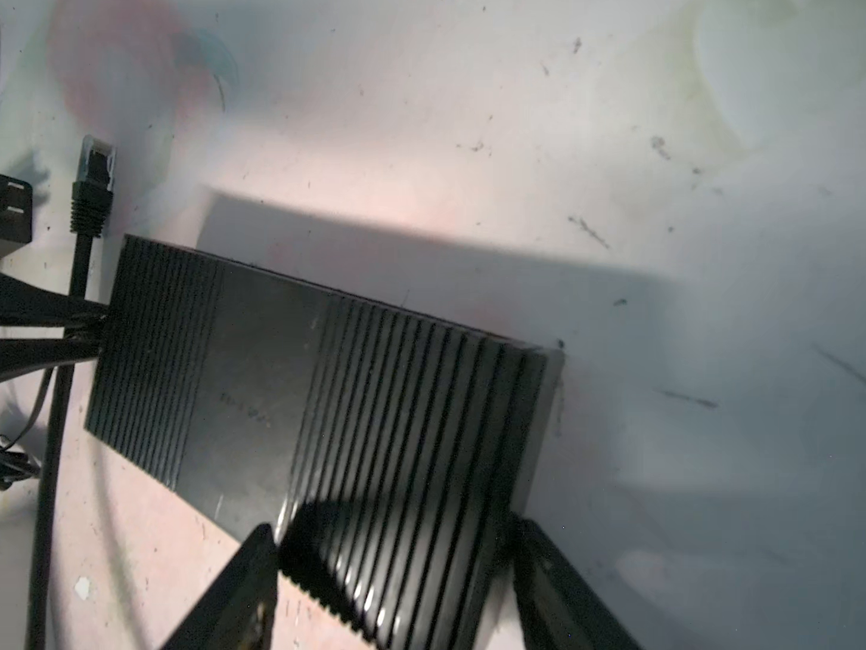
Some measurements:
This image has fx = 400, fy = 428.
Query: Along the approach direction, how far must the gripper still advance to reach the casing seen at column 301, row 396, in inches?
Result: 0.8
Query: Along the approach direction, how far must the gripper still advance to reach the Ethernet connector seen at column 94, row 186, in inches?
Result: 5.0
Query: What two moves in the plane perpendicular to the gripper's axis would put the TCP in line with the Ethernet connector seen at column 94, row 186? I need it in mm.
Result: left by 132, then up by 53
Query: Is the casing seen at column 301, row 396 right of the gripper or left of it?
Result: left
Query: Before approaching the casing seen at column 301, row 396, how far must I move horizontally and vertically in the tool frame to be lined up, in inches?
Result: left by 0.8, then up by 1.0
